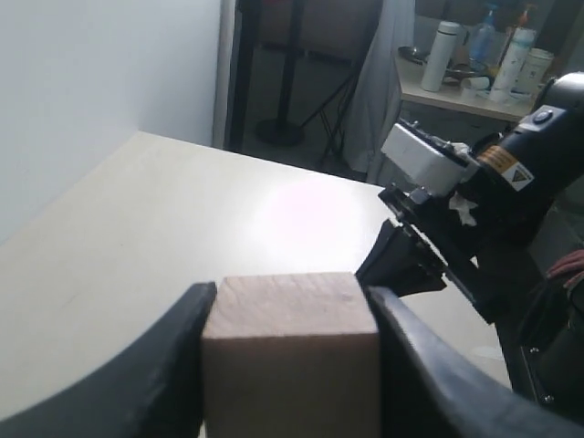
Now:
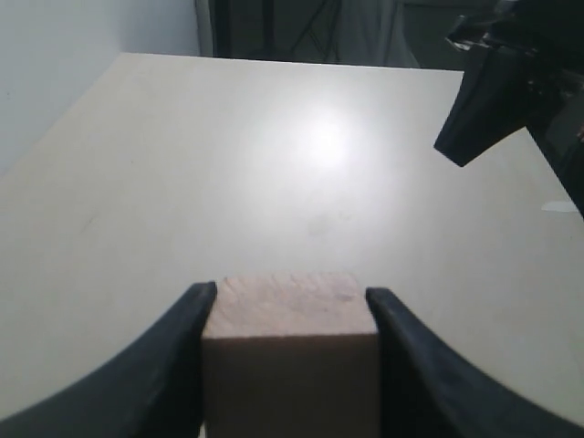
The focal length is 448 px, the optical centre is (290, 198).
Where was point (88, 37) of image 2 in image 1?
[111, 120]
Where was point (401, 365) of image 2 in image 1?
on the gripper
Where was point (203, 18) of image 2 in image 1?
[222, 97]
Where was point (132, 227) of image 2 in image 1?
[108, 311]
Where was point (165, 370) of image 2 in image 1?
on the gripper
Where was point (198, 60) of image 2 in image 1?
[204, 149]
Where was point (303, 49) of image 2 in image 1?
[313, 126]
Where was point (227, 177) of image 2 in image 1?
[203, 273]
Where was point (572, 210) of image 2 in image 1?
[500, 358]
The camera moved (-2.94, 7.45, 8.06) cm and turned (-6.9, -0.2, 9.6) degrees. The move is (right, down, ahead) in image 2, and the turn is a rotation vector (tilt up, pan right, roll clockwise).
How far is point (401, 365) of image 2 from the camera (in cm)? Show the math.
Match in image 1: it moves with the camera, so can't triangulate
Depth: about 8.8 cm
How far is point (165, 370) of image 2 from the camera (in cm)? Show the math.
Match in image 1: it moves with the camera, so can't triangulate
Depth: about 7.7 cm
